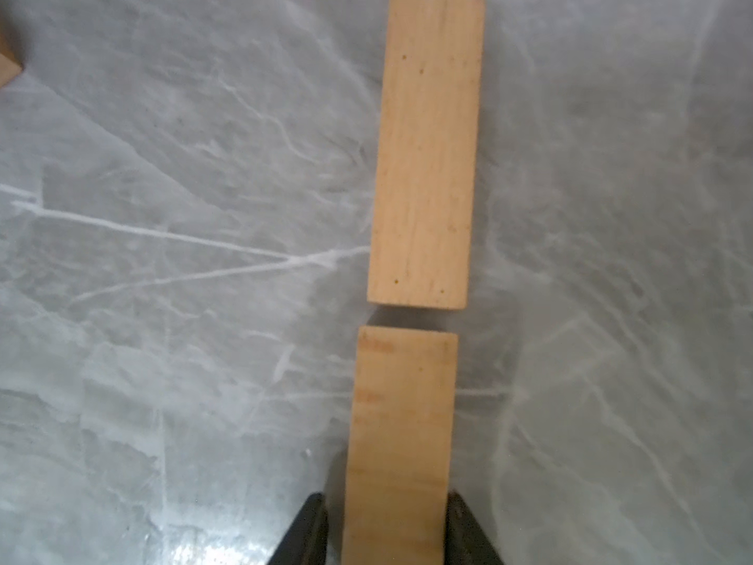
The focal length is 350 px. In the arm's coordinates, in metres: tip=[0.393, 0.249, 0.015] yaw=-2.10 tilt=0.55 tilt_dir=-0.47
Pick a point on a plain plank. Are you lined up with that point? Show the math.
Plain plank: pixel (397, 435)
Going straight down, the gripper lands at: (382, 513)
Offset right in the image ≈ 0.003 m
Offset up in the image ≈ 0.023 m
Image right, in the arm's axes = (cos(yaw), sin(yaw)) = (cos(-2.10), sin(-2.10)) = (-0.505, -0.863)
Image up, in the arm's axes = (-sin(yaw), cos(yaw)) = (0.863, -0.505)
Move = offset right × image right + offset up × image up = 0.003 × (-0.505, -0.863) + 0.023 × (0.863, -0.505) = (0.018, -0.014) m
Goal = tip + move = (0.393, 0.249) + (0.018, -0.014) = (0.411, 0.235) m
Distance to move = √(0.018² + (-0.014)²) = 0.023 m
Lined up (within 0.02 m)? 0.023 ≥ 0.02, so no
